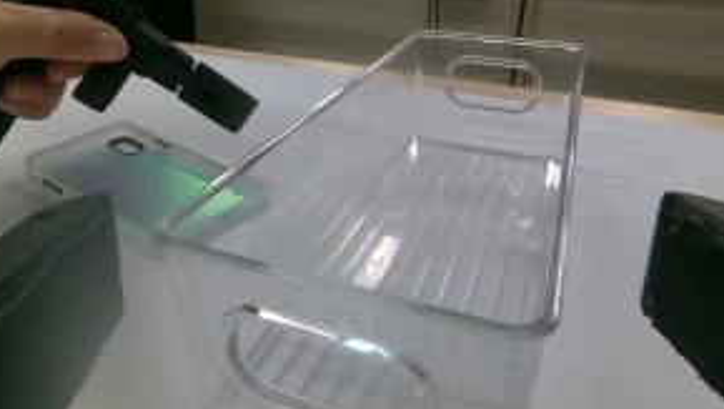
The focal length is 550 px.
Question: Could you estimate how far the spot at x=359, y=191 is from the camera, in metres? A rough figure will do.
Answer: 0.29 metres

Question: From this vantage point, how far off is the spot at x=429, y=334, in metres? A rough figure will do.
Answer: 0.12 metres

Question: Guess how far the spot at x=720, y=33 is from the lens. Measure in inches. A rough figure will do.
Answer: 52 inches

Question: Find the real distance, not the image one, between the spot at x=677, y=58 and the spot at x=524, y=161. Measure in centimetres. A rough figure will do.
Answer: 128 centimetres

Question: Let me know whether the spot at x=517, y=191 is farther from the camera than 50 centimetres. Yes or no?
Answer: no

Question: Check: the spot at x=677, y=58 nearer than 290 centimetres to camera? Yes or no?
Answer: yes

